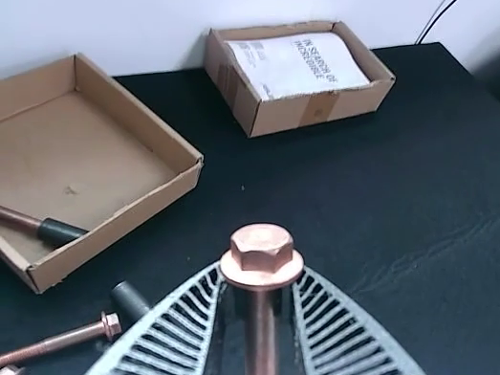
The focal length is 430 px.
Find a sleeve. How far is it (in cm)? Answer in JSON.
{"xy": [129, 298], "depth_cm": 29.9}
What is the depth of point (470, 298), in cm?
42.1
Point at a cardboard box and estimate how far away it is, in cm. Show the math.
Location: (85, 165)
Opposite edges: (10, 76), (122, 237)
Apparent size = sqrt((122 - 10)^2 + (237 - 76)^2) = 196 px
Actual size: about 15.8 cm
Distance from the camera = focal length * actual size / apparent size = 430 * 15.8 / 196 = 34.7 cm
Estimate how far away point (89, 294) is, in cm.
30.9
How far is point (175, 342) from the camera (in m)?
0.093
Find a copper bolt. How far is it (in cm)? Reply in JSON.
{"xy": [260, 319], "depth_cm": 11.6}
